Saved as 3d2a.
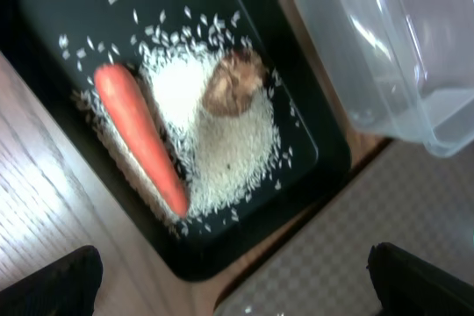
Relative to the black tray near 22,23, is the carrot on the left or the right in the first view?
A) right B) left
A
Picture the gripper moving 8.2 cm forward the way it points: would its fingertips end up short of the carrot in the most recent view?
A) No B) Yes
B
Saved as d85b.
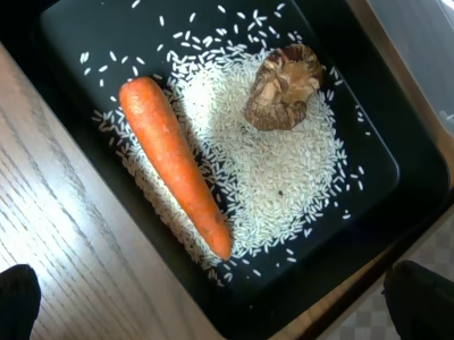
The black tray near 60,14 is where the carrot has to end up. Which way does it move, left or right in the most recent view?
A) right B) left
B
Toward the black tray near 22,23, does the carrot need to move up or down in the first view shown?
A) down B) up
B
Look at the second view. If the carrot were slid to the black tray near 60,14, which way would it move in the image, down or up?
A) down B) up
B
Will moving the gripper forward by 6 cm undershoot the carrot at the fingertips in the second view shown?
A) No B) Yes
B
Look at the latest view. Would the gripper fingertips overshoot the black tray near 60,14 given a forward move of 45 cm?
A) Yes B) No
A
